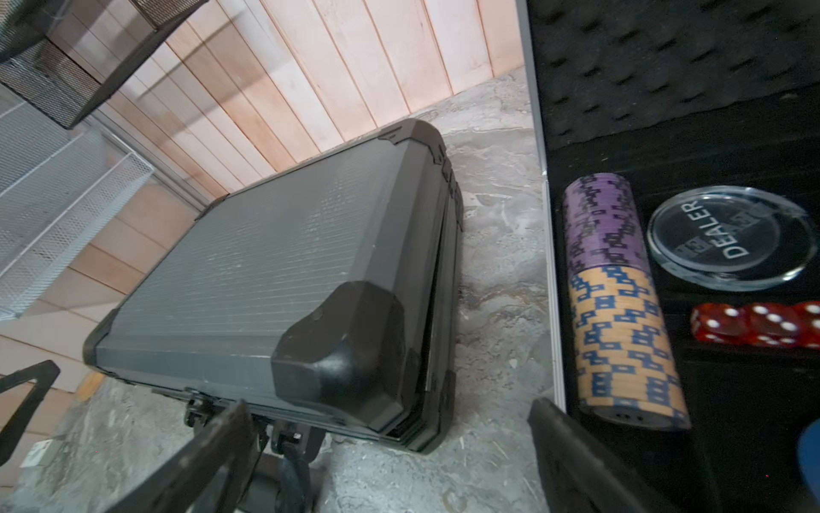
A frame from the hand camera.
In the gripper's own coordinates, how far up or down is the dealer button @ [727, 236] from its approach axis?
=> up: 2.5 centimeters
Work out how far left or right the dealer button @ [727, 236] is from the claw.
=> right: 18.3 centimeters
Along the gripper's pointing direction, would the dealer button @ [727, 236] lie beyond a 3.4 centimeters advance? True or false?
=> true
